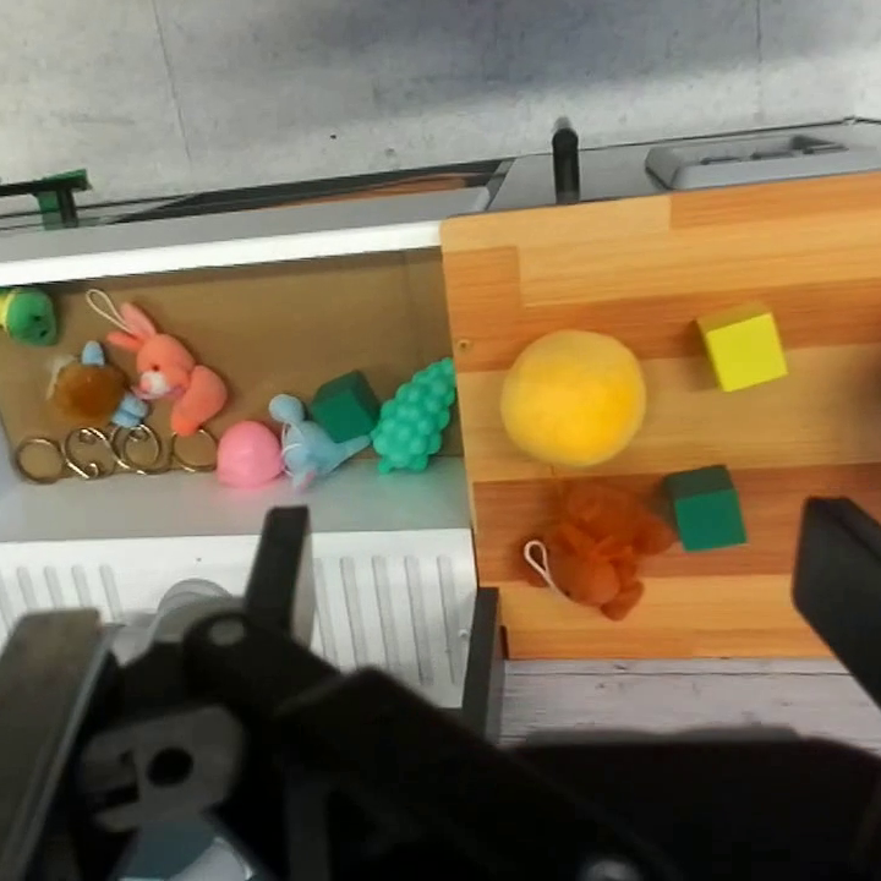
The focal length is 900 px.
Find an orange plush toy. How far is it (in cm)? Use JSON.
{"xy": [602, 546], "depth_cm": 43.4}
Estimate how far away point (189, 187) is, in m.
1.013
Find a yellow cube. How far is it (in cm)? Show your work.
Position in the image: (743, 348)
Edges: (732, 308), (752, 386)
Span in pixels = sqrt((752 - 732)^2 + (386 - 308)^2) = 81 px
Physical span: about 3.6 cm
Depth = focal length * physical span / span in pixels = 900 * 3.6 / 81 = 40.0 cm
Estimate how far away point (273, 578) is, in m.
0.125
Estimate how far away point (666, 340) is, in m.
0.428
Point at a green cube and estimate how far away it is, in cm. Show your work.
Position in the image: (705, 507)
Edges: (694, 470), (711, 549)
Span in pixels = sqrt((711 - 694)^2 + (549 - 470)^2) = 81 px
Physical span: about 3.9 cm
Depth = focal length * physical span / span in pixels = 900 * 3.9 / 81 = 43.3 cm
